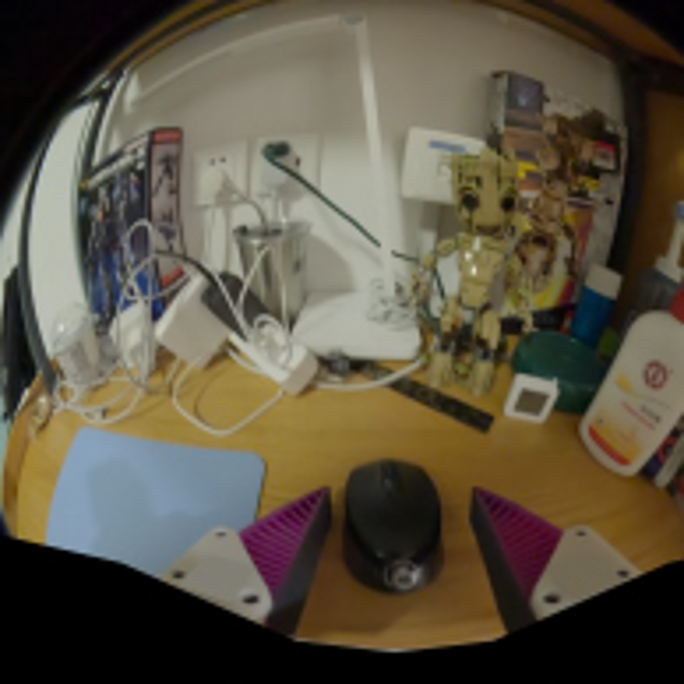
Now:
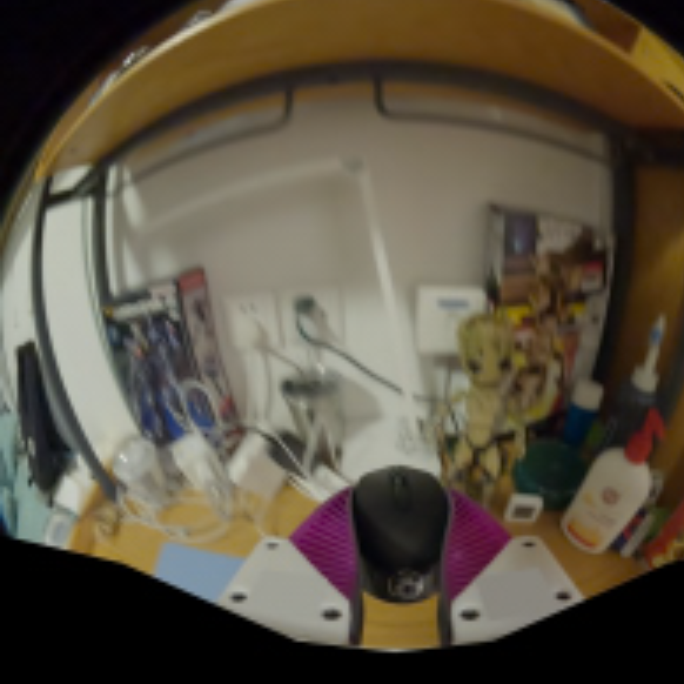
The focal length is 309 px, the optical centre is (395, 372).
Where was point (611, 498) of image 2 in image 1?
[656, 378]
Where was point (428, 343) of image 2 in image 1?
[415, 190]
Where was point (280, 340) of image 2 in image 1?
[245, 191]
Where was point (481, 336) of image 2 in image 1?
[479, 162]
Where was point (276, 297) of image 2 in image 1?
[249, 147]
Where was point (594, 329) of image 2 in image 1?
[608, 213]
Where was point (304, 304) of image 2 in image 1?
[279, 150]
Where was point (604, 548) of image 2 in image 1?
[638, 468]
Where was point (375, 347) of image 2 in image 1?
[352, 200]
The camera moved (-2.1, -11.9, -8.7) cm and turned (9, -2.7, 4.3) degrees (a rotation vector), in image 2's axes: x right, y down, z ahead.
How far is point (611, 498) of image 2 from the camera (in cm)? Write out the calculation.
Same point in image 1: (656, 378)
Lens distortion: too large to triangulate
Estimated depth ≈ 24.8 cm
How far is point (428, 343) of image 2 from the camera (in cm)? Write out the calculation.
Same point in image 1: (415, 190)
Lens distortion: too large to triangulate
Estimated depth ≈ 41.5 cm
